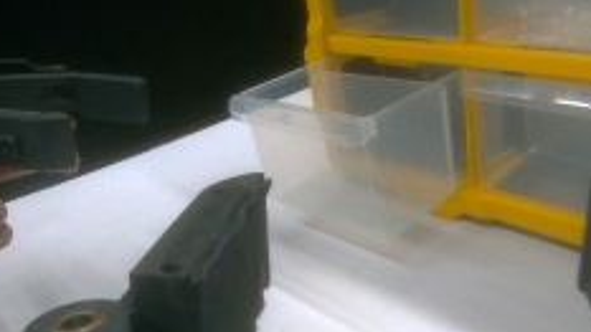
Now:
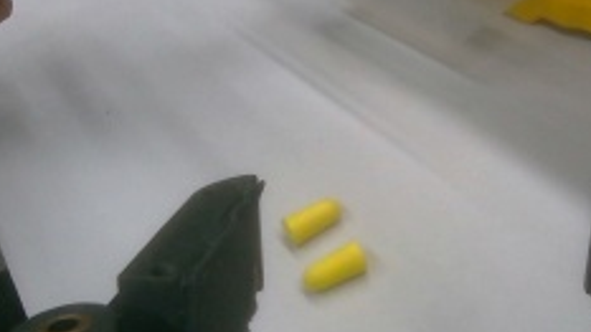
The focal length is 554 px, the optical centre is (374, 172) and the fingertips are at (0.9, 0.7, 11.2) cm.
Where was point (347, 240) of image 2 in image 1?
out of view
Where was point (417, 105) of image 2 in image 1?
[366, 292]
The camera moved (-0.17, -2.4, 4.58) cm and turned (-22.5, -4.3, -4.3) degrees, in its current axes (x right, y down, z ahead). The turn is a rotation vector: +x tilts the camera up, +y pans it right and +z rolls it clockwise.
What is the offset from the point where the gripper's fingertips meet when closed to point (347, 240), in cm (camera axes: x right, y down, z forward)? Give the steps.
In image 1: out of view, so can't triangulate
Depth by eye ≈ 22.6 cm
Right of the camera = (x - centre x) * depth / focal length = (347 - 374) * 22.6 / 554 = -1.1 cm
Down from the camera = (y - centre y) * depth / focal length = (240 - 172) * 22.6 / 554 = 2.8 cm
Offset = (right, down, depth) - fingertips = (-1.1, 2.8, 22.6) - (0.9, 0.7, 11.2) = (-2.0, 2.1, 11.4) cm
Would the fingertips close on that exact spot? no
